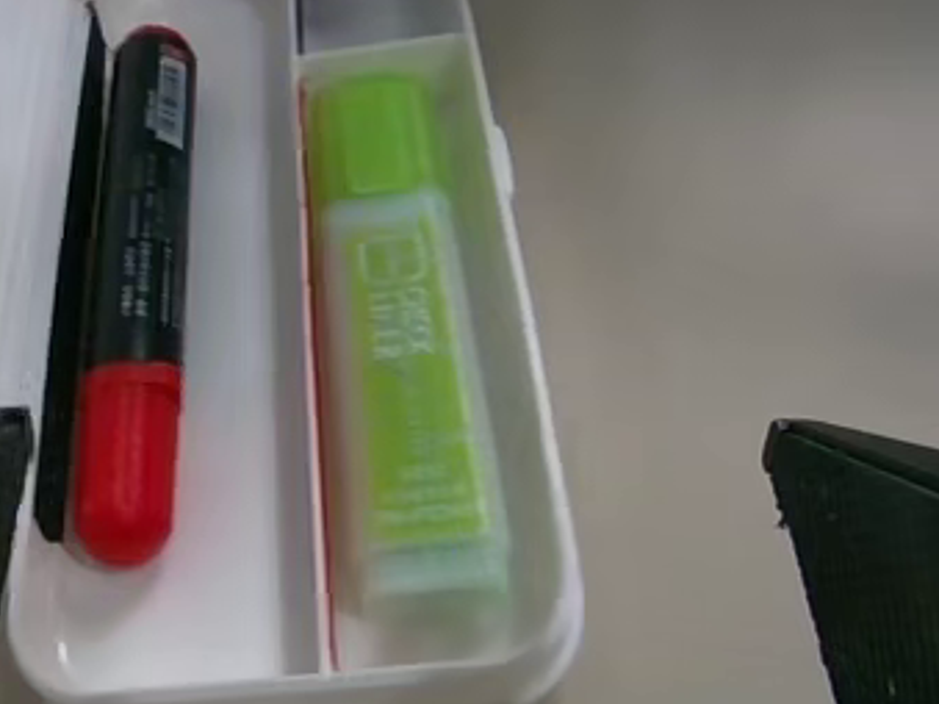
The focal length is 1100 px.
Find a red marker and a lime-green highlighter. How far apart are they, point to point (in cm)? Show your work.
Red marker: pixel (128, 406), depth ~ 17.5 cm
Lime-green highlighter: pixel (419, 525), depth ~ 16.2 cm
Difference across the image ~ 4.8 cm
Depth difference = 17.5 - 16.2 = 1.3 cm
Distance = sqrt(difference across the image**2 + depth difference**2) = sqrt(4.8**2 + 1.3**2) = 5.0 cm
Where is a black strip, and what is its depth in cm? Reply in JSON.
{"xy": [87, 151], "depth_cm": 21.8}
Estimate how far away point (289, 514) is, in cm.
17.6
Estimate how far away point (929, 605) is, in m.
0.08
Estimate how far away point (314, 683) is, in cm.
14.6
